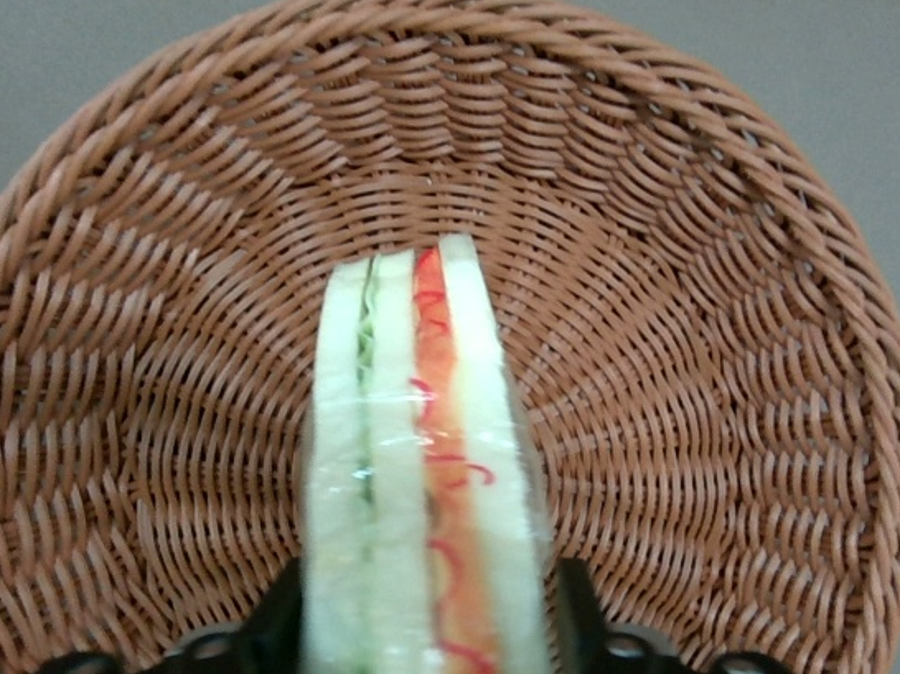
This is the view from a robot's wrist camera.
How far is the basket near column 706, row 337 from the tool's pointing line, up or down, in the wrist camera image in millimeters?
Around 57 millimeters up, I think.
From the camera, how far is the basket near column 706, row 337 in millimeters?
It's about 228 millimeters away.
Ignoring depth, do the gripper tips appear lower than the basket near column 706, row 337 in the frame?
Yes.
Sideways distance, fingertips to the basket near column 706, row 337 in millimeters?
From here, 90 millimeters right.
